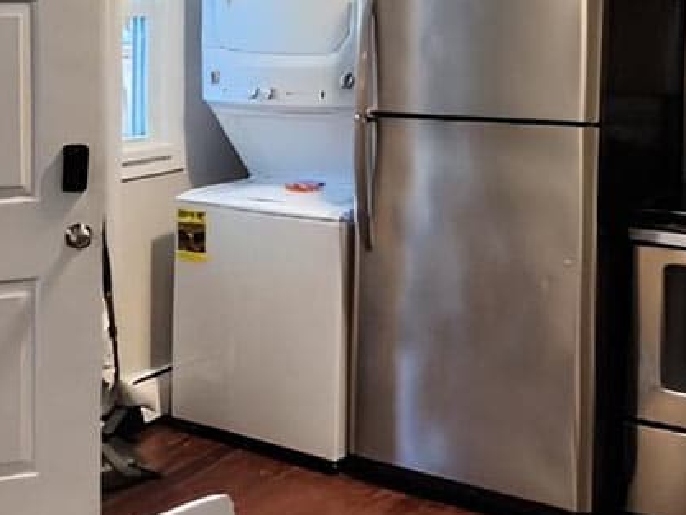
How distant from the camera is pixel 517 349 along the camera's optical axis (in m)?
3.82

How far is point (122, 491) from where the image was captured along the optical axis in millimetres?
4060

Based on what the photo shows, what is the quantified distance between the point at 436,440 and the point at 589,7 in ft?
4.32

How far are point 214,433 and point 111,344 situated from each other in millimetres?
456

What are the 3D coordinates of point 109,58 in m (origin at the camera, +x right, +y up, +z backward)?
(-0.75, 0.64, -4.37)

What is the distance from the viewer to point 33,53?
10.9 ft

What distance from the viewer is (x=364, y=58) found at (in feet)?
13.1

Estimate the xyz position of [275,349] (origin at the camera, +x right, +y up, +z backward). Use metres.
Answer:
(-0.21, -0.29, -4.31)

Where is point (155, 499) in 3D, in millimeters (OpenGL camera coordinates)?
(-552, -712, -4005)

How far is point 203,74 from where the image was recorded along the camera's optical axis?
475cm

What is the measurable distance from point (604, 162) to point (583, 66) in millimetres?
260

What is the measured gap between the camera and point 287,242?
424cm

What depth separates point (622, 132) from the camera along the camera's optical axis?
3.74 m

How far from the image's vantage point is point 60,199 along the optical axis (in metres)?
3.41

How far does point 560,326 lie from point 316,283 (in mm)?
812

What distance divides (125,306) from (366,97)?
1218mm

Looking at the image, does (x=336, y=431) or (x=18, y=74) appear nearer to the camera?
(x=18, y=74)

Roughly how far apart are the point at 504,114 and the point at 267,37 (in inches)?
41.4

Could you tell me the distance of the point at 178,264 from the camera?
4540 millimetres
